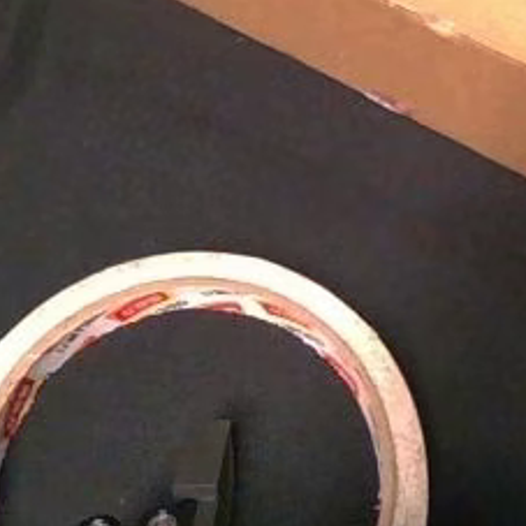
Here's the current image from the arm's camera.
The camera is 7 inches above the table.
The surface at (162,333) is 0 inches above the table.
